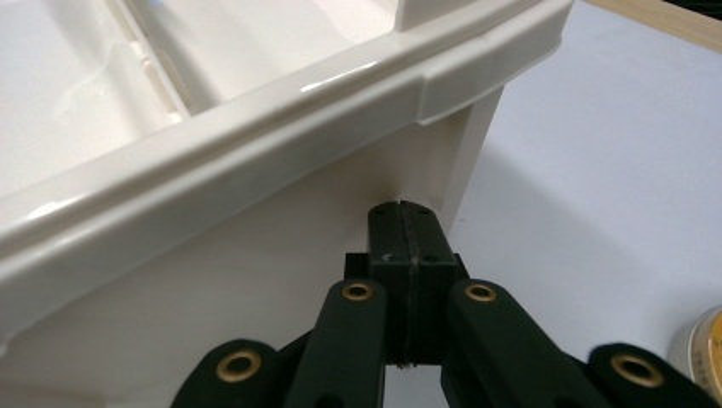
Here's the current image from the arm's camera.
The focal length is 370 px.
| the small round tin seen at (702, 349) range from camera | 14.0 centimeters. |
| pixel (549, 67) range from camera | 26.6 centimeters. |
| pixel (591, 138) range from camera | 22.6 centimeters. |
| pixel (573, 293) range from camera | 17.3 centimeters. |
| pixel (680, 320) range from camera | 16.4 centimeters. |
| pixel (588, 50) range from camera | 27.5 centimeters. |
